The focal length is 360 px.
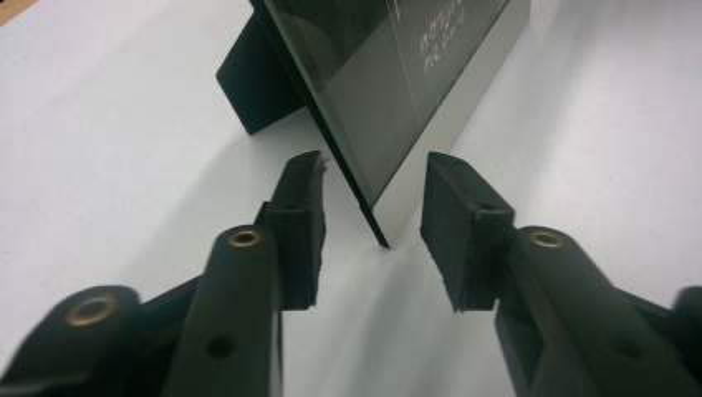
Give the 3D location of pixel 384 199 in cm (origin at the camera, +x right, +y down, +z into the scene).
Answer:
(1.2, 0.0, 12.9)

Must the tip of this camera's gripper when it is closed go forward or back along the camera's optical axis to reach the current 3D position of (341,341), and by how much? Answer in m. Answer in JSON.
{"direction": "forward", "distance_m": 0.023}

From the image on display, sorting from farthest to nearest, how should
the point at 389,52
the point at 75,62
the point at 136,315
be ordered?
1. the point at 75,62
2. the point at 389,52
3. the point at 136,315

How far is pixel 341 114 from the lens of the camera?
9.8cm

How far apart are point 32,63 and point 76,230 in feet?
0.528

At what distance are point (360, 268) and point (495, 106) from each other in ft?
0.342

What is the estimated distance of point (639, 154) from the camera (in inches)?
6.00

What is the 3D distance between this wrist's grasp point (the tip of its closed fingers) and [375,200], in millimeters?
18

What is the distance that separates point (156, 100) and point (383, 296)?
17.5cm

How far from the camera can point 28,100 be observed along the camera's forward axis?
227 mm

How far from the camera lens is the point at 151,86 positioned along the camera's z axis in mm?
217

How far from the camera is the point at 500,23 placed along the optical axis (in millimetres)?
170

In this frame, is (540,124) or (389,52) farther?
(540,124)

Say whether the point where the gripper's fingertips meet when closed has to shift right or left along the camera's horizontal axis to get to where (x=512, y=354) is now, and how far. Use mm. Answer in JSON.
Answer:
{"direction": "right", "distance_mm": 28}

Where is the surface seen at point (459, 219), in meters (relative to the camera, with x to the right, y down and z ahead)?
(0.025, 0.005, 0.082)

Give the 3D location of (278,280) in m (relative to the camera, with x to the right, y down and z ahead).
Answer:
(-0.014, 0.016, 0.070)

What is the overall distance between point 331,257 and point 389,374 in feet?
0.160

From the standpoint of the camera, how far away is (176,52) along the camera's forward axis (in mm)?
232

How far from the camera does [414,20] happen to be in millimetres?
112

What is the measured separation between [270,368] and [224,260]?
25mm

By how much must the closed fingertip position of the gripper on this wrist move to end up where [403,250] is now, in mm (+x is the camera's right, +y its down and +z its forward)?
(16, 26, 37)

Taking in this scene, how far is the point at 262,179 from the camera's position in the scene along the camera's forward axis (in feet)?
0.562

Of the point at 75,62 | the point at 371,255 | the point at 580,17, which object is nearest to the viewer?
the point at 371,255

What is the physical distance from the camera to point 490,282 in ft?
0.267

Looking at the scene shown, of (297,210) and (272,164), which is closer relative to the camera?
(297,210)

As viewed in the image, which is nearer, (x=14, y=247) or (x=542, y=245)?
(x=542, y=245)

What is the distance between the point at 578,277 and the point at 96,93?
266 millimetres
